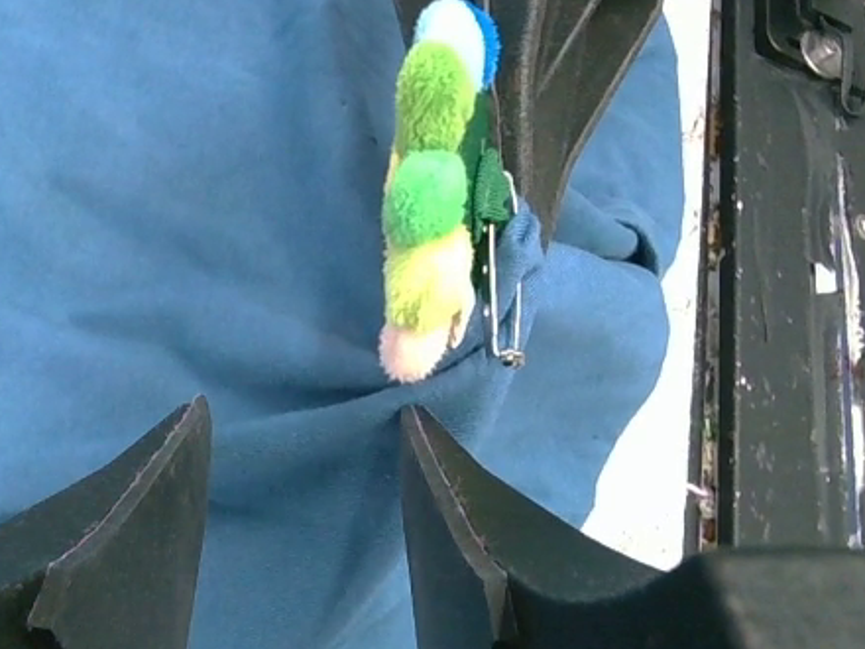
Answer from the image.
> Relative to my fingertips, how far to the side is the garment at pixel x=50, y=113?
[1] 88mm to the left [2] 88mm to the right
[1]
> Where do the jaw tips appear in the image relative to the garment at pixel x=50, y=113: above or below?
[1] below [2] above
[1]
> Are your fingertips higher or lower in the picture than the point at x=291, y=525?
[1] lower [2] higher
[2]
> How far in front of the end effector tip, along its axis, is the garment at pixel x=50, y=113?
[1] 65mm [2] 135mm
[2]
